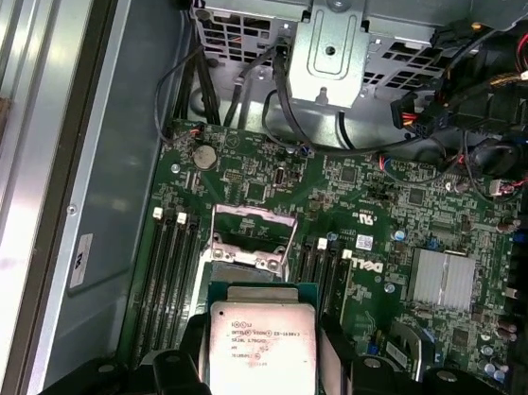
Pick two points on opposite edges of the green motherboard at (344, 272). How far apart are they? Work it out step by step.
Real size: about 30.4 cm
Edge pixels: (141, 240), (505, 299)
Apparent size = sqrt((505 - 141)^2 + (299 - 240)^2) = 369 px
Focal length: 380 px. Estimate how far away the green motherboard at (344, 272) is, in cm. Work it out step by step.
Distance from the camera = focal length * real size / apparent size = 380 * 30.4 / 369 = 31.3 cm
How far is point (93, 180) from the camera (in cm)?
18.6
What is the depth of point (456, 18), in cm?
24.1
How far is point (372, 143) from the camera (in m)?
0.332
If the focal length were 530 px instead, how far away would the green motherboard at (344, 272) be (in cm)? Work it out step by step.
Distance from the camera = focal length * real size / apparent size = 530 * 30.4 / 369 = 43.7 cm
